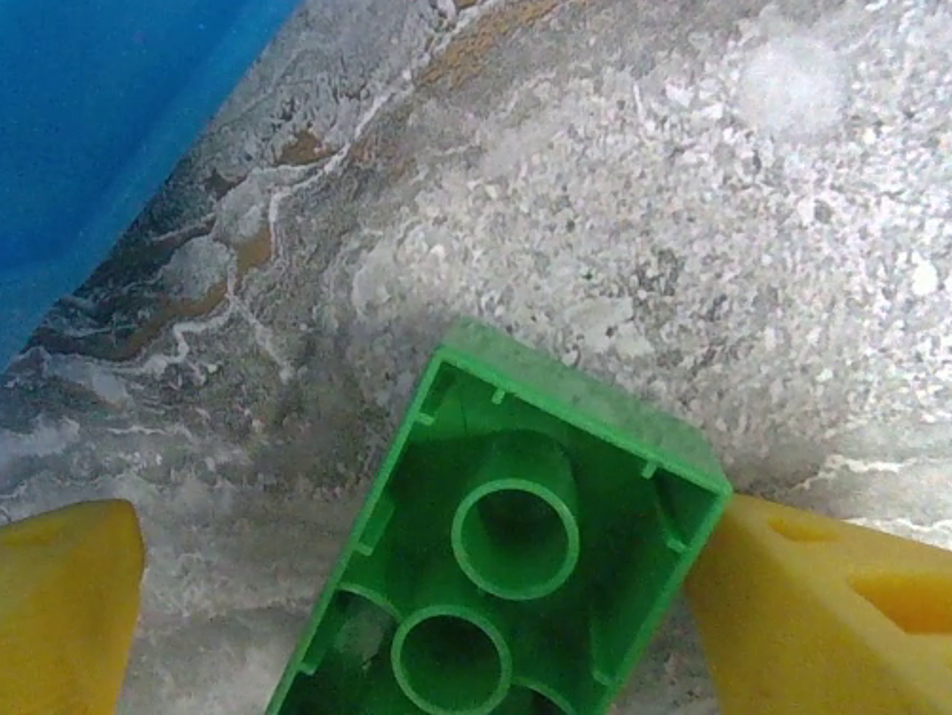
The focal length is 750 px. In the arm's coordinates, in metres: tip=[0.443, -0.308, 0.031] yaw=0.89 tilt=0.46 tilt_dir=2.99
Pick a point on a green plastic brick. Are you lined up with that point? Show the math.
Green plastic brick: at (512, 535)
Where the gripper would land: (408, 541)
Gap right in the image ≈ 0.014 m
Gap up in the image ≈ 0.002 m
Image right, in the arm's axes = (cos(yaw), sin(yaw)) = (cos(0.89), sin(0.89)) = (0.629, 0.777)
Image up, in the arm's axes = (-sin(yaw), cos(yaw)) = (-0.777, 0.629)
Move = gap right × image right + gap up × image up = 0.014 × (0.629, 0.777) + 0.002 × (-0.777, 0.629) = (0.007, 0.012) m
Target = tip + move = (0.443, -0.308) + (0.007, 0.012) = (0.450, -0.296) m
Length of the move = √(0.007² + 0.012²) = 0.014 m
Lined up (within 0.02 m)? 0.014 < 0.02, so yes
